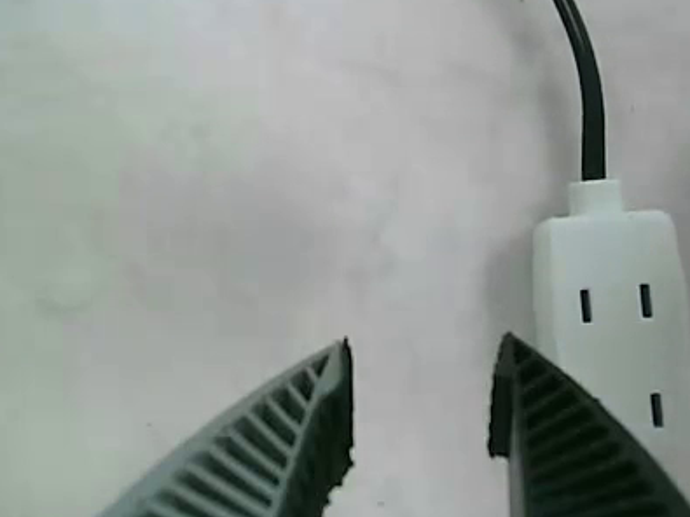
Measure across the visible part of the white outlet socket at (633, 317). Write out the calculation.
Actual size ≈ 3.0 cm
Edge pixels: (536, 329), (689, 311)
Size in the image = sqrt((689 - 536)^2 + (329 - 311)^2) = 154 px
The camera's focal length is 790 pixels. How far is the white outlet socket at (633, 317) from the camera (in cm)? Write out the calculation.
Depth = focal length * actual size / size in the image = 790 * 3.0 / 154 = 15.4 cm
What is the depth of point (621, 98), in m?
0.176
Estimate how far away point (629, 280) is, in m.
0.158
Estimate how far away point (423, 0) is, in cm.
18.0
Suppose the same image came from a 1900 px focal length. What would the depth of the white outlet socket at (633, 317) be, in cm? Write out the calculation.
Depth = focal length * actual size / size in the image = 1900 * 3.0 / 154 = 37.0 cm
